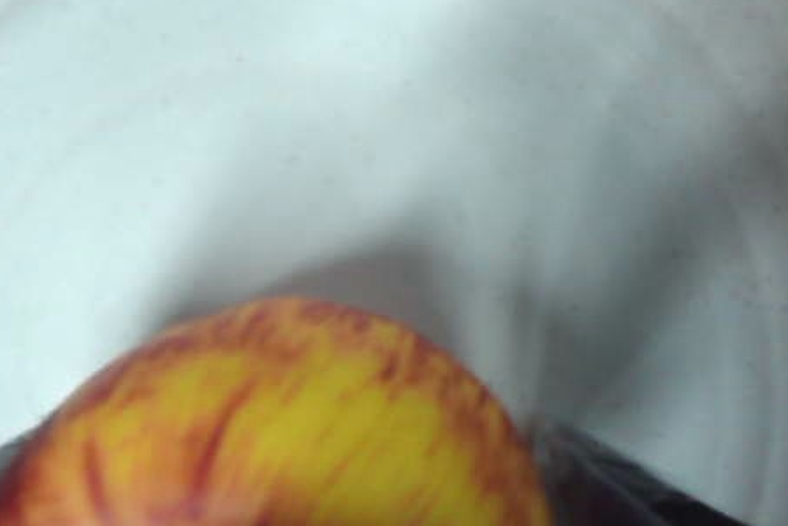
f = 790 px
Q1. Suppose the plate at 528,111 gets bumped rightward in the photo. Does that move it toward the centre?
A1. no

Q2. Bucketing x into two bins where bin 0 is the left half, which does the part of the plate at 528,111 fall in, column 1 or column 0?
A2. column 1

